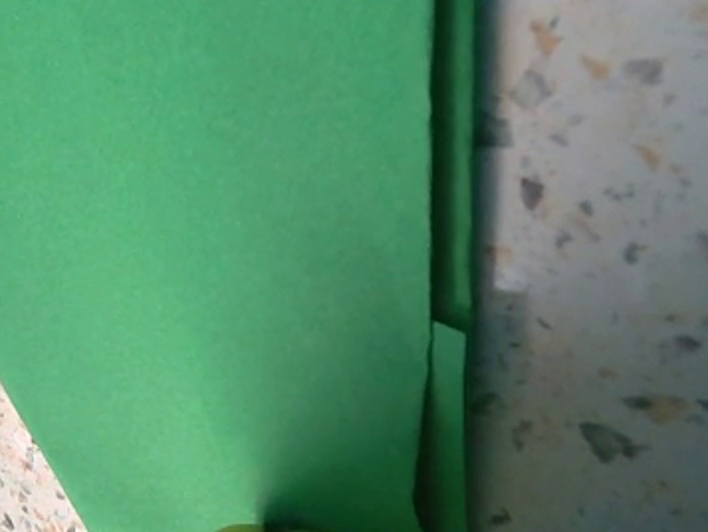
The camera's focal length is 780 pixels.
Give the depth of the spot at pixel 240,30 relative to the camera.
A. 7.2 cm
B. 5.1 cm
A
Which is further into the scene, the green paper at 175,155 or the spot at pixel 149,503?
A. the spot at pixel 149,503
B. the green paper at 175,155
A
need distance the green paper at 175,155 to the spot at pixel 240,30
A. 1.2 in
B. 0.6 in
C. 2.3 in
B
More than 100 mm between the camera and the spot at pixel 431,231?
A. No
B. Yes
A
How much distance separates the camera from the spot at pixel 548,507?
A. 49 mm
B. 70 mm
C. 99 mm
B
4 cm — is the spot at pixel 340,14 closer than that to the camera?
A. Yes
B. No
B
